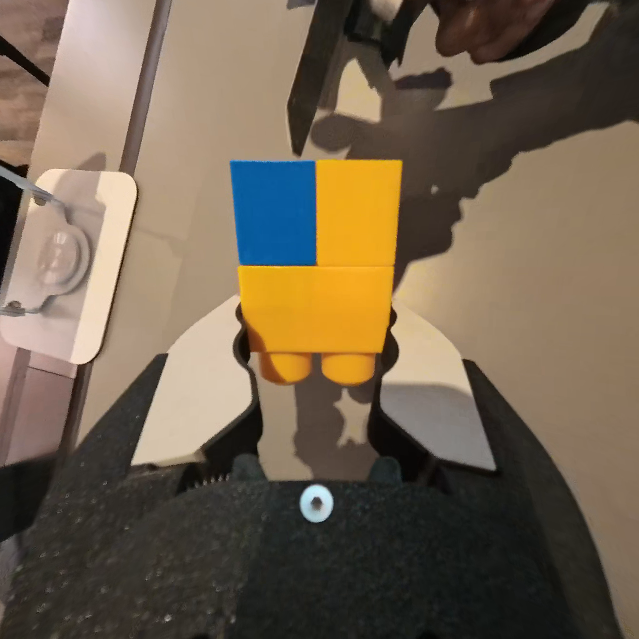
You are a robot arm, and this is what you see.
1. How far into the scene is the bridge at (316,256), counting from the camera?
Maybe 106 mm.
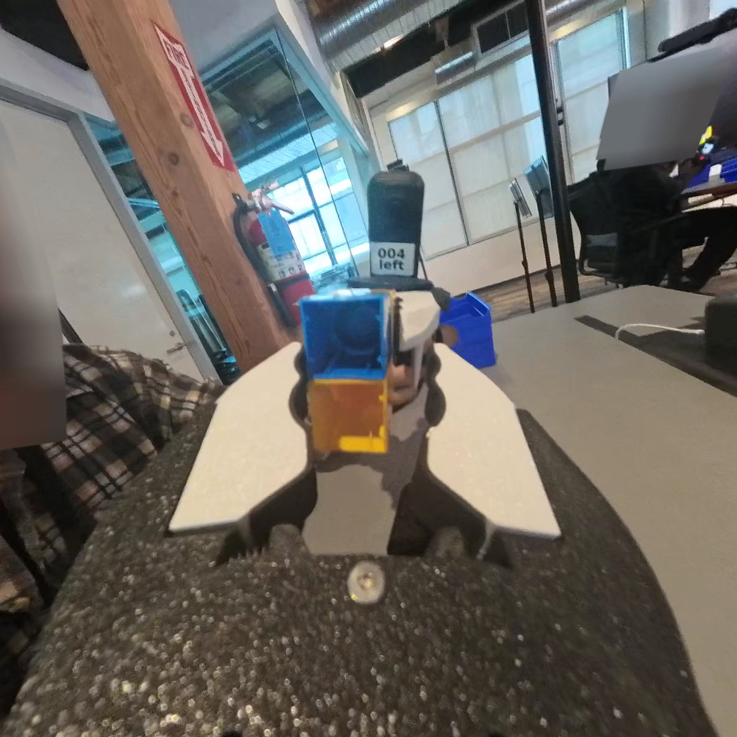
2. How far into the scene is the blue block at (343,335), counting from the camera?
Maybe 121 mm.
